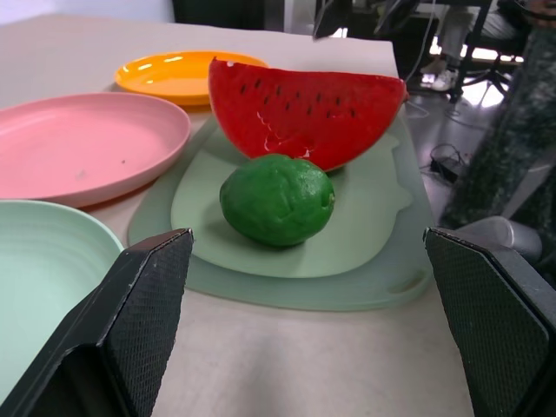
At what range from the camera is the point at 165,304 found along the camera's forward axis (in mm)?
79

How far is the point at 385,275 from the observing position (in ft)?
0.662

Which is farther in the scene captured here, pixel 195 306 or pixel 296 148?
pixel 296 148

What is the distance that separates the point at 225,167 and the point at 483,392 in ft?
0.803

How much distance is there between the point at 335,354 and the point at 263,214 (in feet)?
0.260

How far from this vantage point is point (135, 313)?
6.5 cm

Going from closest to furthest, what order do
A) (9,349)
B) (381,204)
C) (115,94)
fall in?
(9,349) < (381,204) < (115,94)

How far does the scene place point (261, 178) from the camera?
0.613 feet

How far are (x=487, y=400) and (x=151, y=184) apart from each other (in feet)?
0.823

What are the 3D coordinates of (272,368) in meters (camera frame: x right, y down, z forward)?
(-0.003, 0.074, 0.159)

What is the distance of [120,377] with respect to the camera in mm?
60

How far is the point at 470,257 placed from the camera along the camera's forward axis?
0.075m

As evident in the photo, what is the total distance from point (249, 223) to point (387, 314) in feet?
0.294

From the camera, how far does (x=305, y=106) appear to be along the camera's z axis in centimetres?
26.3

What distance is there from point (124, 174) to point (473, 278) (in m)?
0.266

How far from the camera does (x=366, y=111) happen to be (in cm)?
25.0

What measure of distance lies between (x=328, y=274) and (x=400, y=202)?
0.310ft

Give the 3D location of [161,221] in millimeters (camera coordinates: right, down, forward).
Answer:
(-78, 7, 229)

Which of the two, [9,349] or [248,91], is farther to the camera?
[248,91]

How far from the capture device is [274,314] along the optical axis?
0.181 meters

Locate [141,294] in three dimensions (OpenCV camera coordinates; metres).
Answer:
(-0.027, 0.016, 0.067)

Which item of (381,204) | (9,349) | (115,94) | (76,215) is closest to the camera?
(9,349)

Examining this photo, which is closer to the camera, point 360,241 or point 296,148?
point 360,241
